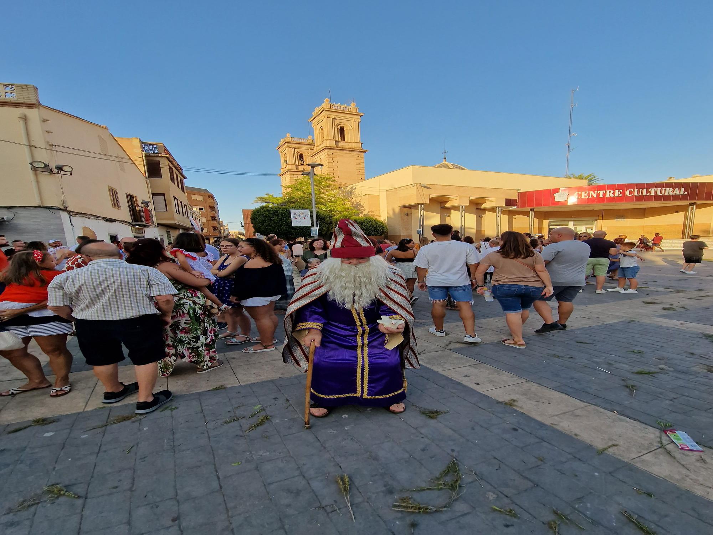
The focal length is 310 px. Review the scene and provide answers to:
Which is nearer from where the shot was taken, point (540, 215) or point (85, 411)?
point (85, 411)

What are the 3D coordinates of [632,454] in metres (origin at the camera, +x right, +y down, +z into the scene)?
(1.97, 1.33, 2.19)

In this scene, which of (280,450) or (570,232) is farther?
(570,232)

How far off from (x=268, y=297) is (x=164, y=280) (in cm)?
163

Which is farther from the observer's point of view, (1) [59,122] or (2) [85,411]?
(1) [59,122]

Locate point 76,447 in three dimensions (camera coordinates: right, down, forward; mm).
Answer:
(-2191, 1409, 2414)

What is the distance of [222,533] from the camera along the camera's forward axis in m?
1.68

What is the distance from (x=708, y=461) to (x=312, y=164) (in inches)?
742

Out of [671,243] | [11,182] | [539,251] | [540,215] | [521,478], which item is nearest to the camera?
[521,478]

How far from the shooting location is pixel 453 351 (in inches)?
171

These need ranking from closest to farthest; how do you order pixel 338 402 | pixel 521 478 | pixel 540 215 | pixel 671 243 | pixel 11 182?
1. pixel 521 478
2. pixel 338 402
3. pixel 11 182
4. pixel 671 243
5. pixel 540 215

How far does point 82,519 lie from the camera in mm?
1772

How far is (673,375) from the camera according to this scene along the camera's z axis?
134 inches

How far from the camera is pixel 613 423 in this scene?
256 centimetres

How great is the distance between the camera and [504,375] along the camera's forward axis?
3504 millimetres

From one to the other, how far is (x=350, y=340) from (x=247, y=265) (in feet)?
7.46

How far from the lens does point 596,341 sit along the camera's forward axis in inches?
181

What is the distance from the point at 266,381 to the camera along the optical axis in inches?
139

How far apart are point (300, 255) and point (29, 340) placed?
4.92 m

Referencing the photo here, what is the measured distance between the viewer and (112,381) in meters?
3.08

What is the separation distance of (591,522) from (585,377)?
84.4 inches

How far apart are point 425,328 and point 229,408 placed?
3548mm

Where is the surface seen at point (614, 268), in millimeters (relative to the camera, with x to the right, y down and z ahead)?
(7779, 16, 9305)
